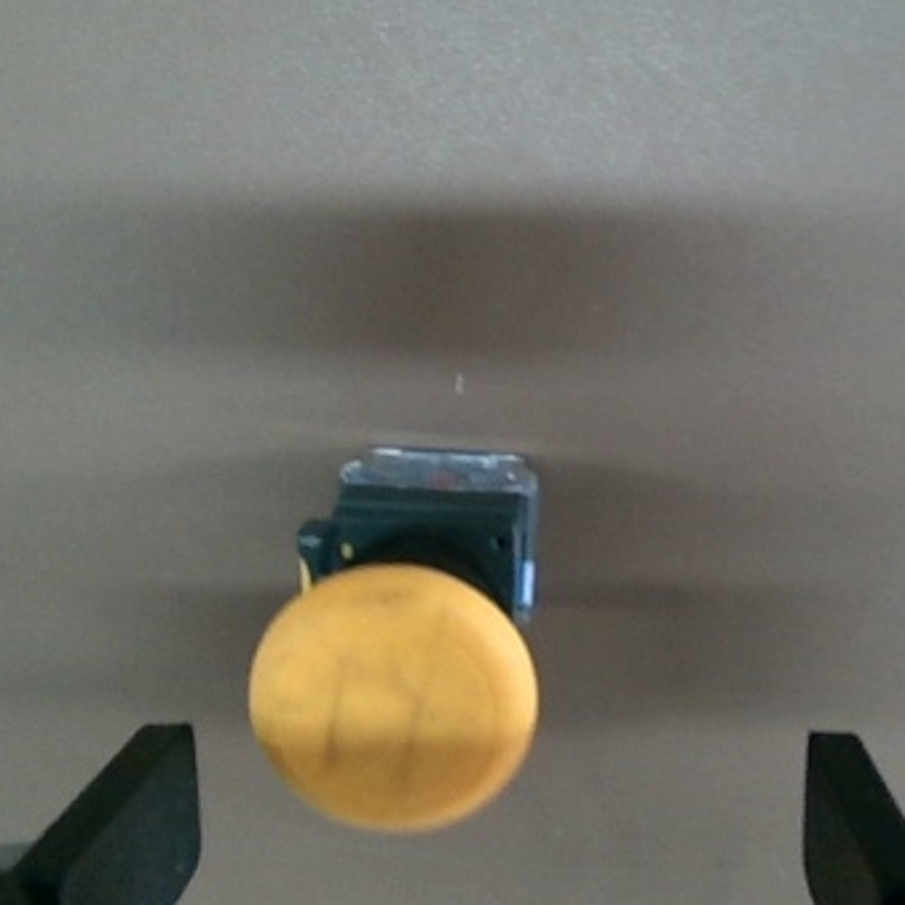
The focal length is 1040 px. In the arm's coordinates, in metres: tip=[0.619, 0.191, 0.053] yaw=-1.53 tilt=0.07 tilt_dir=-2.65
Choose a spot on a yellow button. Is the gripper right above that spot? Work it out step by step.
Yellow button: at (389, 694)
Spot straight below the gripper: (518, 619)
Gap right in the picture ≈ -0.015 m
Gap up in the picture ≈ 0.024 m (measured in the arm's xy plane; from this camera angle, the point appears below the landing spot)
Picture right, in the arm's axes = (cos(yaw), sin(yaw)) = (cos(-1.53), sin(-1.53)) = (0.041, -0.999)
Picture up, in the arm's axes = (-sin(yaw), cos(yaw)) = (0.999, 0.041)
Move = gap right · picture right + gap up · picture up = -0.015 · (0.041, -0.999) + 0.024 · (0.999, 0.041) = (0.023, 0.016) m
New position = tip + move = (0.619, 0.191) + (0.023, 0.016) = (0.642, 0.207) m
Length of the move = √(0.023² + 0.016²) = 0.028 m
Lined up (within 0.02 m)? 0.028 ≥ 0.02, so no
